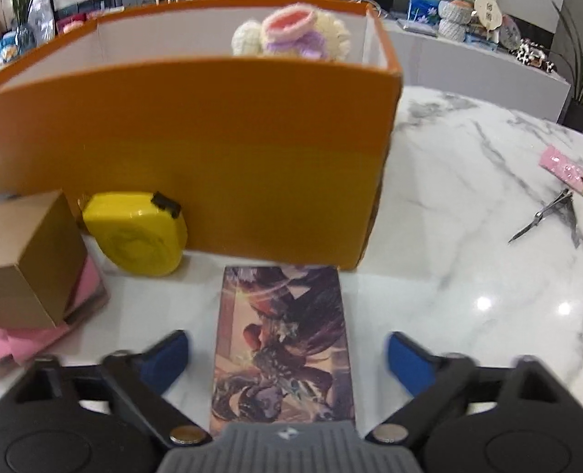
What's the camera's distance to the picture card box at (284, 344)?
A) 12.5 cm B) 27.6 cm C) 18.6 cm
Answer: A)
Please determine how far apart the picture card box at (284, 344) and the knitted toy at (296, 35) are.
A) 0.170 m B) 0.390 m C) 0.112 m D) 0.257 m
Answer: A)
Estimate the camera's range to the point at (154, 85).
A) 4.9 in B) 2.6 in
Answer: A)
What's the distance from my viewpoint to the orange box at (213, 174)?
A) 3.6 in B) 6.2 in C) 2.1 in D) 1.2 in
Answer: B)
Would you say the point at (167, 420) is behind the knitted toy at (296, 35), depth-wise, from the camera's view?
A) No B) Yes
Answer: A)
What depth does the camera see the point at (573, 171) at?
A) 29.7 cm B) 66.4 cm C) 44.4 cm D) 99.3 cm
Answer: A)
